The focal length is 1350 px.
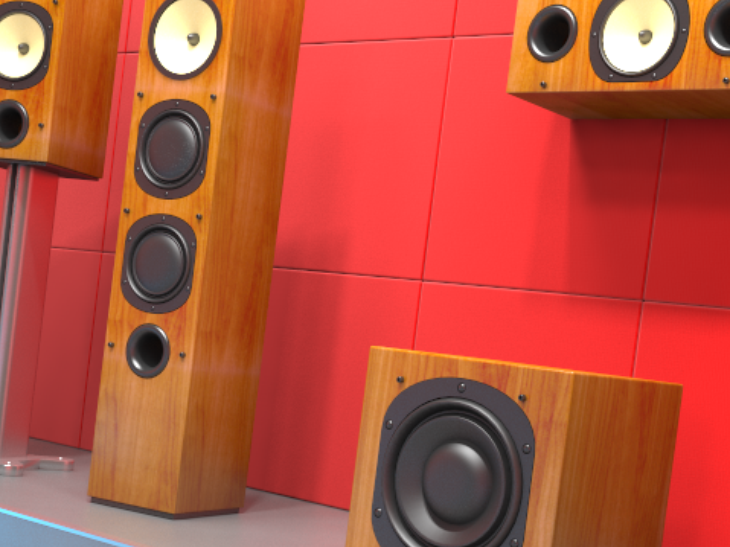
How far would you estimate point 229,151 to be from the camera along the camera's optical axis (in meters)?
2.47

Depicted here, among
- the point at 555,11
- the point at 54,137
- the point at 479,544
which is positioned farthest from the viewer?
the point at 54,137

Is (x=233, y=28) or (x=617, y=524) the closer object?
(x=617, y=524)

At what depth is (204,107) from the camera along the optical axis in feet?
8.07

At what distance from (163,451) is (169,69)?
698mm

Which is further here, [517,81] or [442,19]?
[442,19]

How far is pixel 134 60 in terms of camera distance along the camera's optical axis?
134 inches

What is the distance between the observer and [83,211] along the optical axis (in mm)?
3472

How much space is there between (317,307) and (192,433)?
1.95ft

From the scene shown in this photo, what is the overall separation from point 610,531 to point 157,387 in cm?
90

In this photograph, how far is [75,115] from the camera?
9.35 feet

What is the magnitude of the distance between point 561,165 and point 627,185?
15cm

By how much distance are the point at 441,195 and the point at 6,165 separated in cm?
92

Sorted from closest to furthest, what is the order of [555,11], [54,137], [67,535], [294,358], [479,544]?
[479,544] < [67,535] < [555,11] < [54,137] < [294,358]

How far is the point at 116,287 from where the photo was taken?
2.52 meters

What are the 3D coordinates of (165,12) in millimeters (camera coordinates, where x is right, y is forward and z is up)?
(-366, 2524, 475)

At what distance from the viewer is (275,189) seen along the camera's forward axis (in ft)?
8.57

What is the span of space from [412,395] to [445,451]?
10 cm

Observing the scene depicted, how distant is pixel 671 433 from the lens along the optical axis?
6.88ft

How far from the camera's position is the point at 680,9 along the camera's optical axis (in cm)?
224

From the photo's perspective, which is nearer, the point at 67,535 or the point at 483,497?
the point at 483,497

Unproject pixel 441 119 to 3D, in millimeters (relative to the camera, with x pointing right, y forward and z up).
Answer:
(156, 2802, 313)

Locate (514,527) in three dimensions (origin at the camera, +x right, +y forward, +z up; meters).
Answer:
(0.21, 1.87, -0.36)
